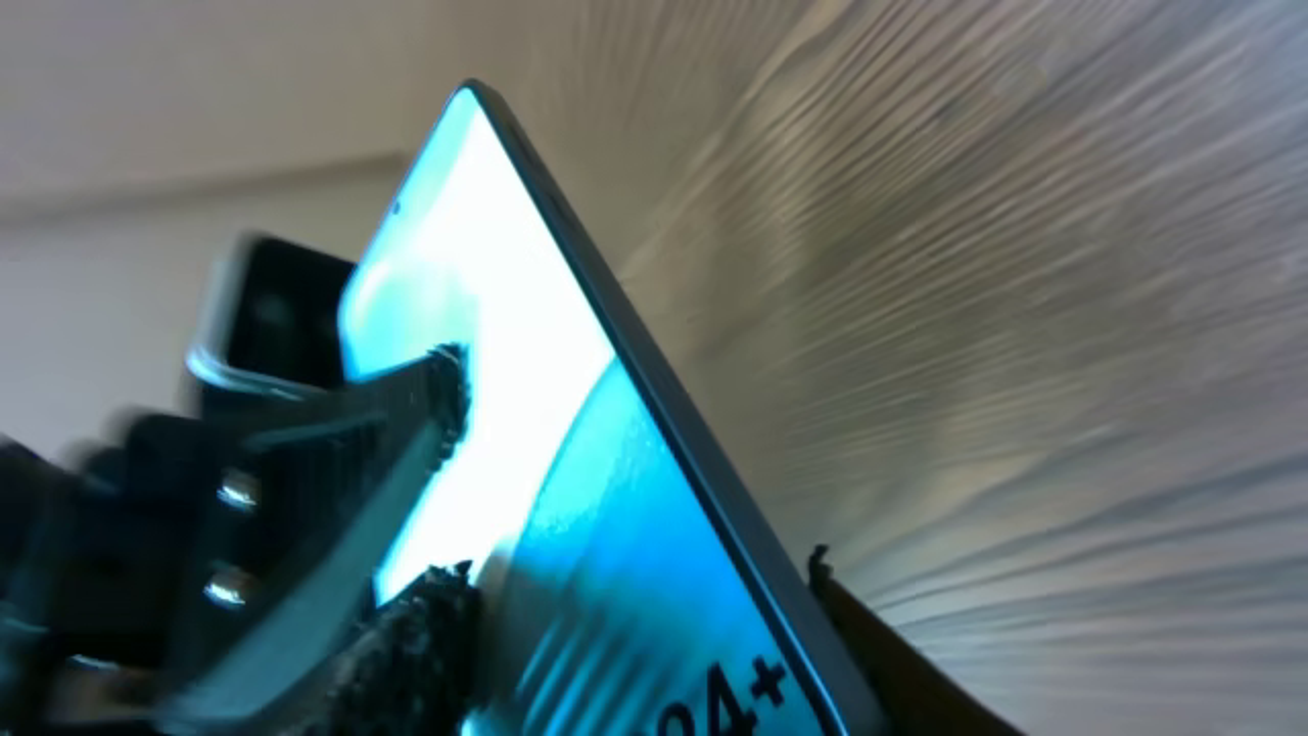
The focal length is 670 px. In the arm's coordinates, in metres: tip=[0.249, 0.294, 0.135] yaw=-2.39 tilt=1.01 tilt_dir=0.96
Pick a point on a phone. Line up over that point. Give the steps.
Phone: pixel (616, 491)
Where the gripper would land: (1164, 322)
Offset right in the picture ≈ -0.001 m
Offset up in the picture ≈ 0.023 m (measured parallel to the ground, though from here the point appears below the landing spot)
Picture right, in the arm's axes = (cos(yaw), sin(yaw)) = (cos(-2.39), sin(-2.39)) = (-0.731, -0.683)
Picture up, in the arm's axes = (-sin(yaw), cos(yaw)) = (0.683, -0.731)
Move = offset right × picture right + offset up × picture up = -0.001 × (-0.731, -0.683) + 0.023 × (0.683, -0.731) = (0.016, -0.016) m
Target = tip + move = (0.249, 0.294) + (0.016, -0.016) = (0.265, 0.278) m
Distance to move = √(0.016² + (-0.016)²) = 0.023 m
Lined up already (within 0.02 m)? 0.023 ≥ 0.02, so no
